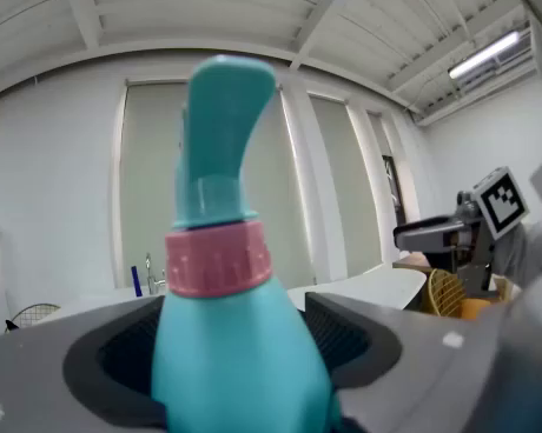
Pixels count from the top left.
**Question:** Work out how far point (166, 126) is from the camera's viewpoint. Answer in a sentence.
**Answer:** The camera is separated from point (166, 126) by 114.9 cm.

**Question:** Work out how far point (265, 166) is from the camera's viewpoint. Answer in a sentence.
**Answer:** The camera is separated from point (265, 166) by 146.8 cm.

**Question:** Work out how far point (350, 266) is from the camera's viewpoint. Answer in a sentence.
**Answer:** The camera is separated from point (350, 266) by 171.3 cm.

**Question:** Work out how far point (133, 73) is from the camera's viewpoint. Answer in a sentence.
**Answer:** The camera is separated from point (133, 73) by 95.6 cm.

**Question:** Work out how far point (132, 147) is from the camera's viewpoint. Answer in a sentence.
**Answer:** The camera is separated from point (132, 147) by 101.9 cm.

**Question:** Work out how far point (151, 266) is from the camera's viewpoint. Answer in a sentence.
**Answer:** The camera is separated from point (151, 266) by 100.0 cm.

